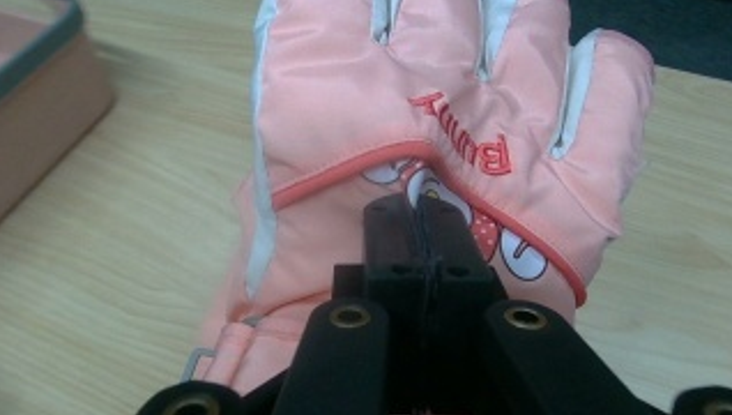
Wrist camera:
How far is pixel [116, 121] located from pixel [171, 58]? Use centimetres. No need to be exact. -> 8 cm
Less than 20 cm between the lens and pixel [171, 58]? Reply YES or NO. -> NO
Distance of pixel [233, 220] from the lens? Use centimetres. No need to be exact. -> 35 cm
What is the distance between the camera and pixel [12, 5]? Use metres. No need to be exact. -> 0.41 m
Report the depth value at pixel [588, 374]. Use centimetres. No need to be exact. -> 6 cm
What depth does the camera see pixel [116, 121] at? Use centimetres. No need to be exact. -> 41 cm
